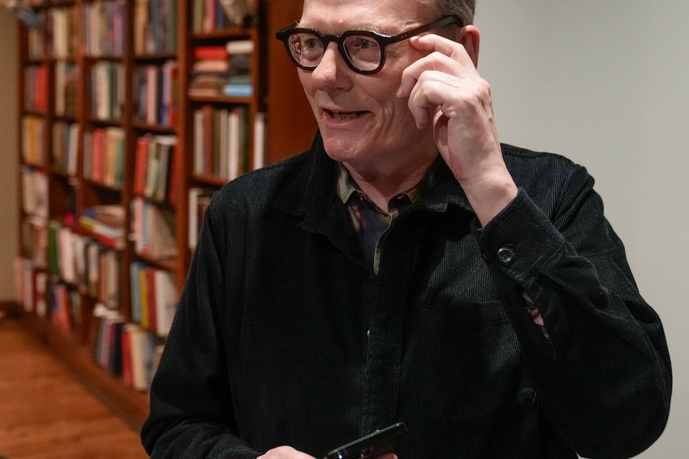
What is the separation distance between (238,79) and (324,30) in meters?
2.31

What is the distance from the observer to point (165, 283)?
3985 mm

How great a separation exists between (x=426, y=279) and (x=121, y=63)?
3604 mm

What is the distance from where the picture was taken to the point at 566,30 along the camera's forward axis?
2346 millimetres

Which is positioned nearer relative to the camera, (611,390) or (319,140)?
(611,390)

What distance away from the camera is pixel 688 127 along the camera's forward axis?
2042 millimetres

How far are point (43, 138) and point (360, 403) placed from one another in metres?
4.76

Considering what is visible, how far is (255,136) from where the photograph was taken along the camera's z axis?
3275mm

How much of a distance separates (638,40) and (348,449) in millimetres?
1519

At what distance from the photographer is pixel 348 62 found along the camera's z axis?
1.13 m

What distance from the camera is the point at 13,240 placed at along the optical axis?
6.26 meters

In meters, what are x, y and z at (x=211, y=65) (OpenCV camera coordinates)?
(-0.51, -0.63, 3.57)

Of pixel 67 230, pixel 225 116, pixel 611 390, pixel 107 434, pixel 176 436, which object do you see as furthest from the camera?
pixel 67 230

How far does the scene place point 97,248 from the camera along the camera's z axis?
15.5 feet

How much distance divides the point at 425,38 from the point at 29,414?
3.82m

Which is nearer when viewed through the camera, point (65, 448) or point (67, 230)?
point (65, 448)

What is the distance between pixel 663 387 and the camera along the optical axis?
3.38 ft

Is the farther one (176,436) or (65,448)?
(65,448)

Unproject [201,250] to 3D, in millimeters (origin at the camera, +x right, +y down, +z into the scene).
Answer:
(-198, 30, 1290)

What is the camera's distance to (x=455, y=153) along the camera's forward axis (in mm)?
1019

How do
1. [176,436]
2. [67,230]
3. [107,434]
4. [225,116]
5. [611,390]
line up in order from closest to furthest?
1. [611,390]
2. [176,436]
3. [225,116]
4. [107,434]
5. [67,230]

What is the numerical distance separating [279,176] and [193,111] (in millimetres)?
2585

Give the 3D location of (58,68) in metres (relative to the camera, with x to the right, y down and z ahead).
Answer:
(-1.65, -0.93, 5.35)
